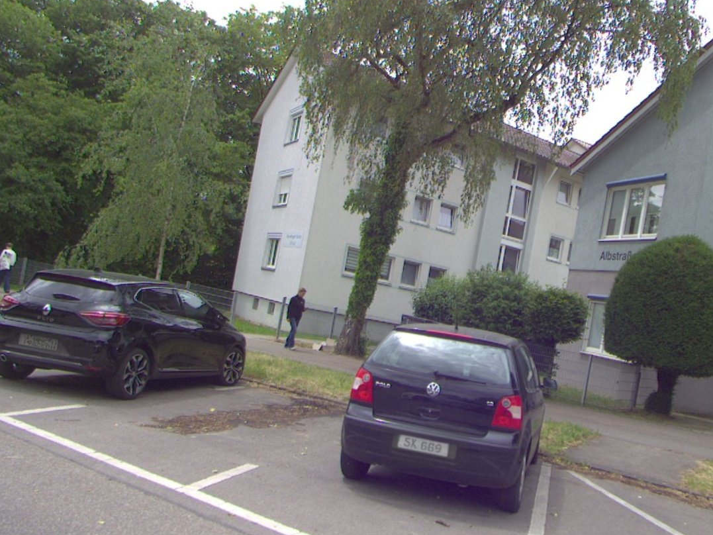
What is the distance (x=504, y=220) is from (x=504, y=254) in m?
1.40

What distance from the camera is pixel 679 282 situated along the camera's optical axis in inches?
502

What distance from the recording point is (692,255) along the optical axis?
1304 centimetres

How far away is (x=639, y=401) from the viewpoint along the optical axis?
14.4 m

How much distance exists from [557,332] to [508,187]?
47.9 ft

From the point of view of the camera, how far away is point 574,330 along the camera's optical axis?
14158 mm

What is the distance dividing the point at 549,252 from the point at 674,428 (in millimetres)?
18881

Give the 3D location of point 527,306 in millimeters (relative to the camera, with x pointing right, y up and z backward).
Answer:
(4028, -882, -14839)

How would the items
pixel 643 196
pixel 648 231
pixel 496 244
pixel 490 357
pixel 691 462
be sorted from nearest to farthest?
pixel 490 357, pixel 691 462, pixel 643 196, pixel 648 231, pixel 496 244

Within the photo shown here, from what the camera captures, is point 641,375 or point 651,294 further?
point 641,375

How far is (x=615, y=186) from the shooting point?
19.0 m

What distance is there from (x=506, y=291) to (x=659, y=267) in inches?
139

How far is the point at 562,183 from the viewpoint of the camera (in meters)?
30.4

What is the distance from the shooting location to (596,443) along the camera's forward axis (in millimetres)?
8892

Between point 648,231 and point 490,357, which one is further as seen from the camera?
point 648,231

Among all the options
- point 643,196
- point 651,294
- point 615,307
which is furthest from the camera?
point 643,196

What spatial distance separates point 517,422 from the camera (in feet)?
15.9

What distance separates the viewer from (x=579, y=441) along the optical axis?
896 centimetres

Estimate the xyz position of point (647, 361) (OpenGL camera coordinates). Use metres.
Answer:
(6.10, -1.89, -12.86)

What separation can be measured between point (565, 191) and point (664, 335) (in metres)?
18.8

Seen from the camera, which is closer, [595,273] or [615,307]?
[615,307]

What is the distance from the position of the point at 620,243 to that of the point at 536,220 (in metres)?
10.8

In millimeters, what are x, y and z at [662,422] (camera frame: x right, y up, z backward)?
(6321, -3061, -12600)
